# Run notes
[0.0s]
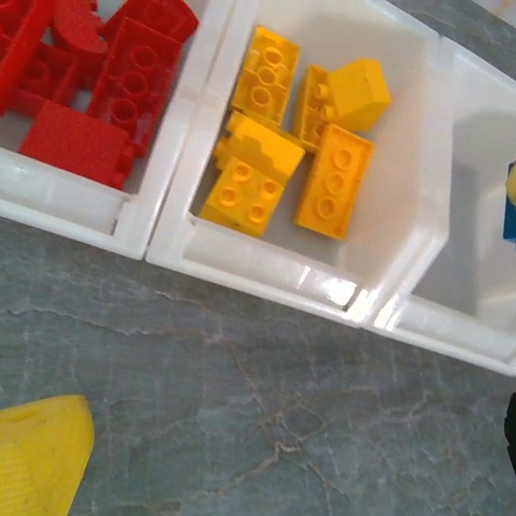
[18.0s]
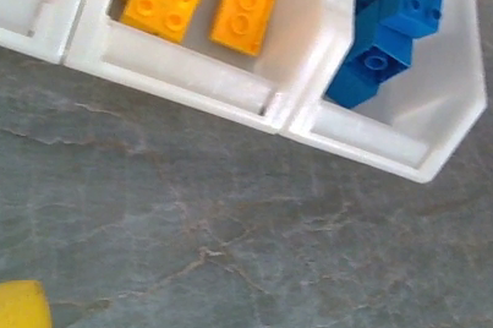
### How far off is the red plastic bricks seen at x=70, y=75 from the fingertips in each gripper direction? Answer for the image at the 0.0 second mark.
0.113 m left, 0.063 m up and 0.157 m forward, gripper frame.

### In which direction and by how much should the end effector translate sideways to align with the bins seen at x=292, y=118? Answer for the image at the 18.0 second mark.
Looks like 0.007 m right.

